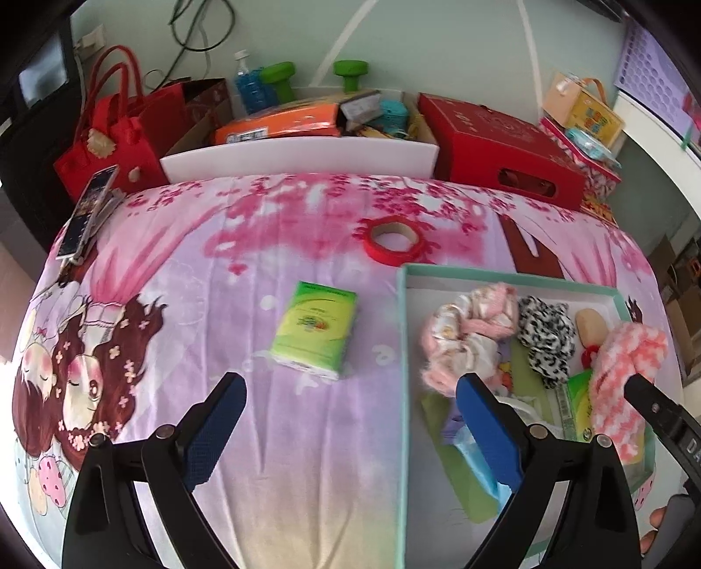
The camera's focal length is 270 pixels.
I want to know how far the pink picture cloth at pixel [263, 245] is from the camera. Roughly is fine. Spell it out.
twenty-five centimetres
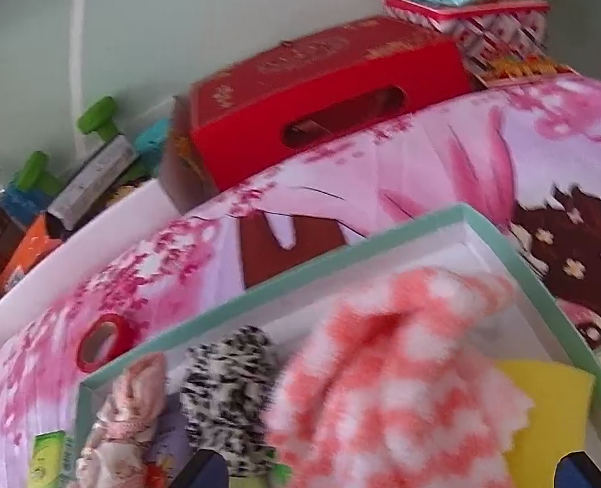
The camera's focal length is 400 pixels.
I want to know how far the green-edged box at pixel [544, 300] is from the camera. Roughly is fine. Spell it out.
sixteen centimetres
